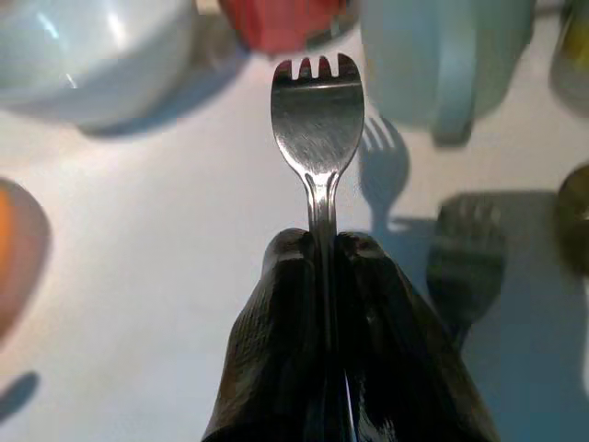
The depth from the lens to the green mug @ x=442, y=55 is 5.3 inches.
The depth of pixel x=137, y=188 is 8.7 inches.
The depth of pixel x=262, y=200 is 7.7 inches.
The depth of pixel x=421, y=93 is 6.8 inches.
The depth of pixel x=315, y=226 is 4.1 inches.
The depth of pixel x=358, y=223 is 6.8 inches.
